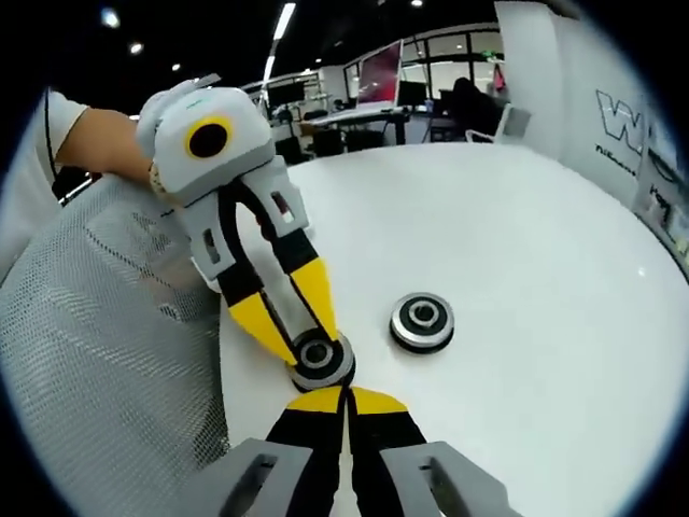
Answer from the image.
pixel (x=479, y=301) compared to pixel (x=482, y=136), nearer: Pixel (x=479, y=301).
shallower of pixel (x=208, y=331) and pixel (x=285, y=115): Pixel (x=208, y=331).
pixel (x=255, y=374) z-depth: 6in.
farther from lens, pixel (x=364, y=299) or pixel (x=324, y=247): Pixel (x=324, y=247).
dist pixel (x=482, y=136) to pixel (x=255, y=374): 76in.
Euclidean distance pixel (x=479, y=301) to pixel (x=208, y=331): 10in.
